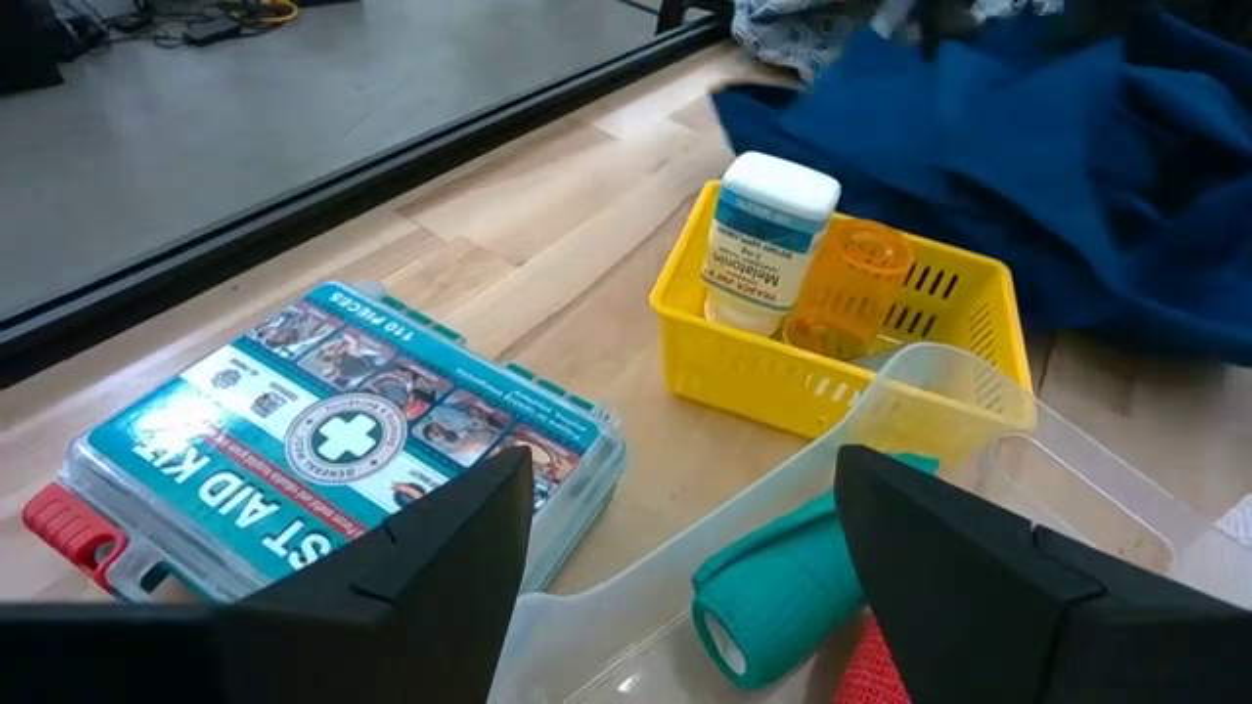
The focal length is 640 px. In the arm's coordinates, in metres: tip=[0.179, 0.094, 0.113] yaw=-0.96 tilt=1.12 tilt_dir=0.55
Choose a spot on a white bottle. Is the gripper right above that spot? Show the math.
White bottle: pixel (779, 196)
Where the gripper would land: (621, 696)
Offset right in the picture ~ 0.056 m
Offset up in the picture ~ 0.169 m
Picture right, in the arm's axes = (cos(yaw), sin(yaw)) = (cos(-0.96), sin(-0.96)) = (0.574, -0.819)
Picture up, in the arm's axes = (-sin(yaw), cos(yaw)) = (0.819, 0.574)
Move = offset right * picture right + offset up * picture up = 0.056 * (0.574, -0.819) + 0.169 * (0.819, 0.574) = (0.171, 0.051) m
Target = tip + move = (0.179, 0.094) + (0.171, 0.051) = (0.350, 0.145) m
Distance to move = sqrt(0.171**2 + 0.051**2) = 0.178 m
Lined up (within 0.02 m)? 0.178 >= 0.02, so no
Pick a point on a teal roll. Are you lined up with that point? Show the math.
Teal roll: pixel (775, 585)
Where the gripper would land: (621, 696)
Offset right in the picture ~ 0.046 m
Offset up in the picture ~ 0.025 m
Picture right, in the arm's axes = (cos(yaw), sin(yaw)) = (cos(-0.96), sin(-0.96)) = (0.574, -0.819)
Picture up, in the arm's axes = (-sin(yaw), cos(yaw)) = (0.819, 0.574)
Move = offset right * picture right + offset up * picture up = 0.046 * (0.574, -0.819) + 0.025 * (0.819, 0.574) = (0.047, -0.023) m
Target = tip + move = (0.179, 0.094) + (0.047, -0.023) = (0.226, 0.071) m
Distance to move = sqrt(0.047**2 + (-0.023)**2) = 0.052 m
Lined up (within 0.02 m)? 0.052 >= 0.02, so no
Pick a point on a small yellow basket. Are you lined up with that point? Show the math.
Small yellow basket: pixel (740, 372)
Where the gripper would land: (621, 696)
Offset right in the picture ~ 0.045 m
Offset up in the picture ~ 0.116 m
Picture right, in the arm's axes = (cos(yaw), sin(yaw)) = (cos(-0.96), sin(-0.96)) = (0.574, -0.819)
Picture up, in the arm's axes = (-sin(yaw), cos(yaw)) = (0.819, 0.574)
Move = offset right * picture right + offset up * picture up = 0.045 * (0.574, -0.819) + 0.116 * (0.819, 0.574) = (0.121, 0.030) m
Target = tip + move = (0.179, 0.094) + (0.121, 0.030) = (0.300, 0.124) m
Distance to move = sqrt(0.121**2 + 0.030**2) = 0.125 m
Lined up (within 0.02 m)? 0.125 >= 0.02, so no
